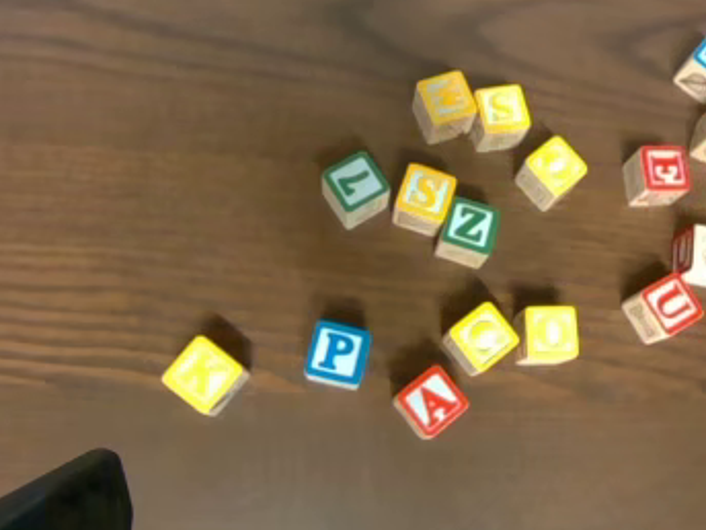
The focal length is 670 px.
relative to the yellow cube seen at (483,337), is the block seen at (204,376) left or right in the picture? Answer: left
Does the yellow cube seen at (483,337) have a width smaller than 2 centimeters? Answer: no
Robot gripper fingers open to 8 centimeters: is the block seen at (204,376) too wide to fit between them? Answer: no
